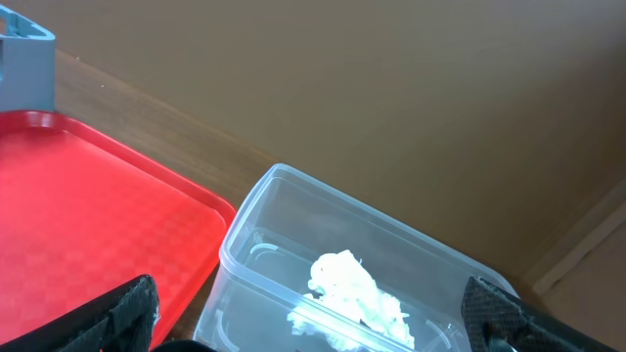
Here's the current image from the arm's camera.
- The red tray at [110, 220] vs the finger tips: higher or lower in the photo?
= higher
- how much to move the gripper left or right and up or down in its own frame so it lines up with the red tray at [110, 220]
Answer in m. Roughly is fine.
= left: 0.20; down: 0.10
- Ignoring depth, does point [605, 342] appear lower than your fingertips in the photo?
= yes
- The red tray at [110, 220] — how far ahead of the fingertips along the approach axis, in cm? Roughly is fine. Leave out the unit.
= 19
